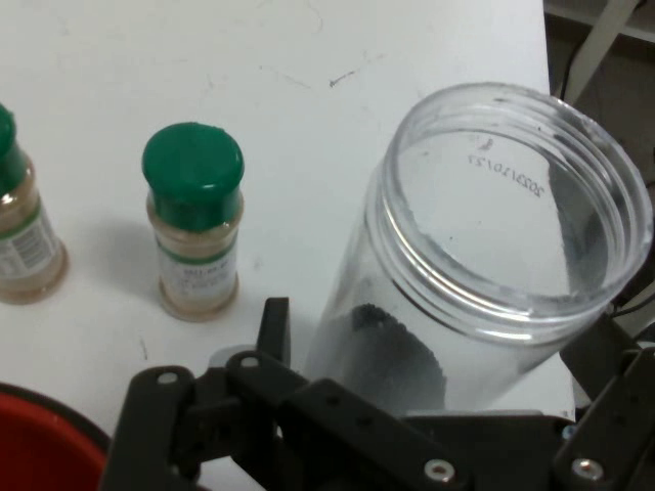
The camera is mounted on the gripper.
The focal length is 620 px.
Input: How far is the jar seen at (492, 297) from the spot at (491, 386), in cm?
Output: 4.4cm
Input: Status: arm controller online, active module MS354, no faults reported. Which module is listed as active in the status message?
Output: MS354
Input: closer to camera: the jar seen at (492, 297) or the spot at (374, 166)?
Output: the jar seen at (492, 297)
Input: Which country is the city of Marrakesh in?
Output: Morocco
Input: Which is the more distant of the spot at (422, 461) and the spot at (564, 50)?
Output: the spot at (564, 50)
Input: In this picture, how far from the camera is the spot at (491, 386), in cm?
Output: 16.5cm
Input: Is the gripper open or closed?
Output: Open
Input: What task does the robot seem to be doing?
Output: Possibly picking up the clear container
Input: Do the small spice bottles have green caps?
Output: Yes
